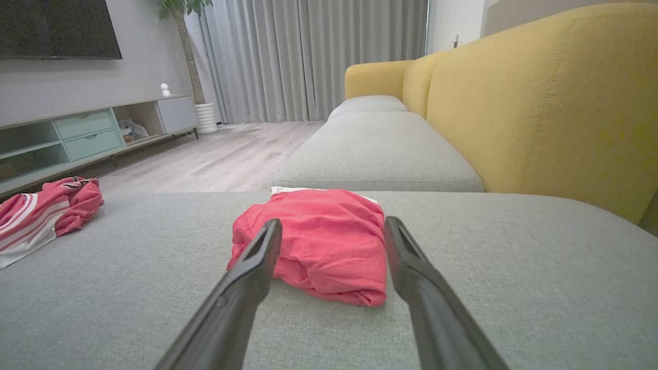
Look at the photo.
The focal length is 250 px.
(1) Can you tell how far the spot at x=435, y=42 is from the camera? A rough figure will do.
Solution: 257 centimeters
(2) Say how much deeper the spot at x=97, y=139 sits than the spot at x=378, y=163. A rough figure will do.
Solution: 118 centimeters
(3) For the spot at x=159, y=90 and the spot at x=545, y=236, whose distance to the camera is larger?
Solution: the spot at x=159, y=90
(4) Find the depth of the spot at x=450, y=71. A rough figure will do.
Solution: 104 centimeters
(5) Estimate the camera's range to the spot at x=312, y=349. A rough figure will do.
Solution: 20 centimeters
